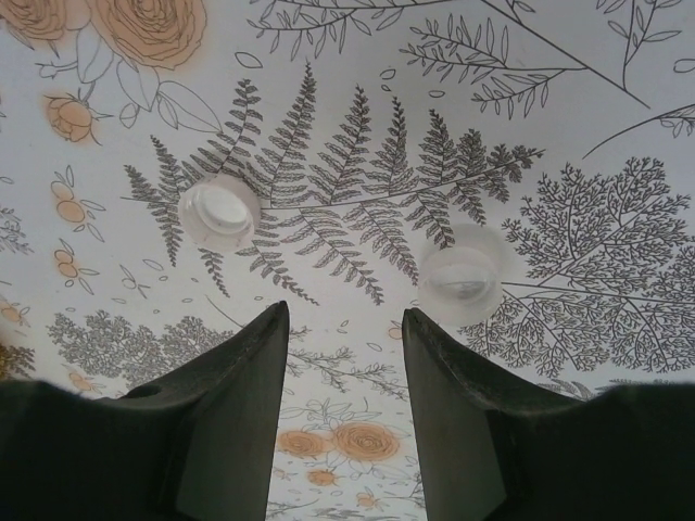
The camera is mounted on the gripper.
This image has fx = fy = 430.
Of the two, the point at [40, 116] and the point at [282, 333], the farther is the point at [40, 116].
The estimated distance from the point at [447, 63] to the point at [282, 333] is 99 mm.
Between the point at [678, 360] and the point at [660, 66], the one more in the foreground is the point at [660, 66].
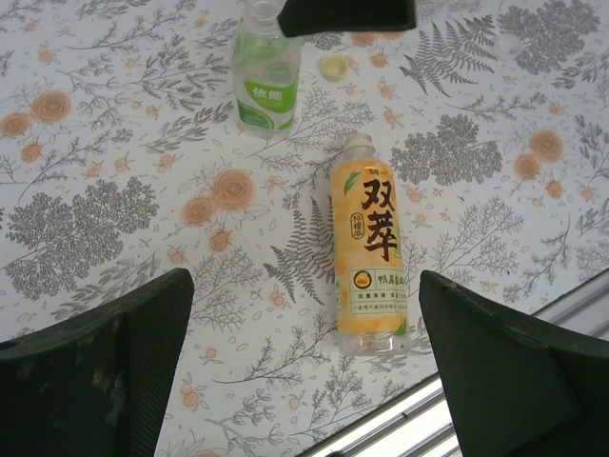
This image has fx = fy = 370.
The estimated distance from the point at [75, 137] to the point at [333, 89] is 289 mm.
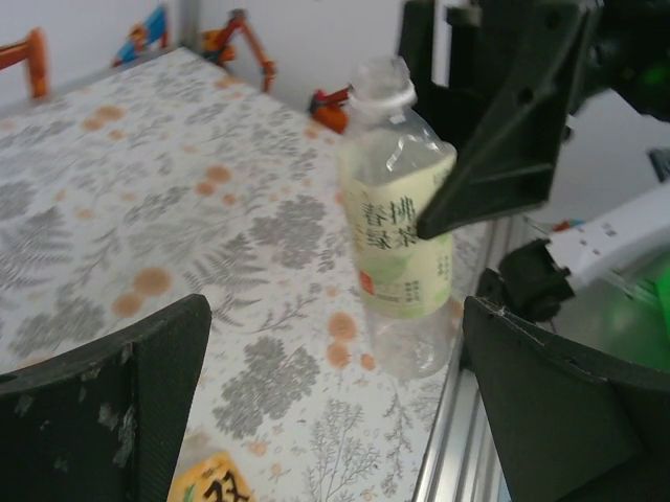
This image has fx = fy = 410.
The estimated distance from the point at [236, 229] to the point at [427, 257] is 398 mm.
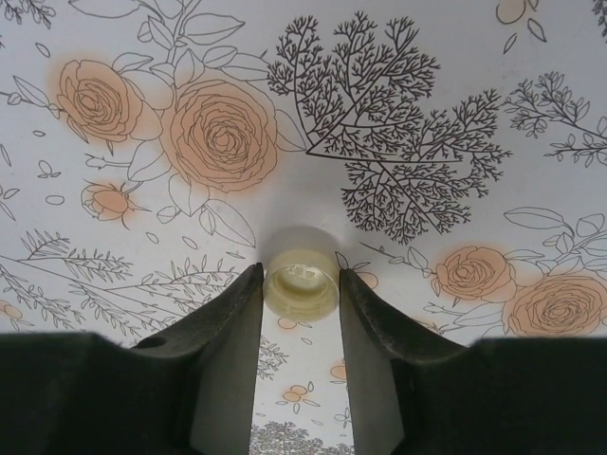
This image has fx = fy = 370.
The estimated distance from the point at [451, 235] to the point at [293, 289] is 65 mm.
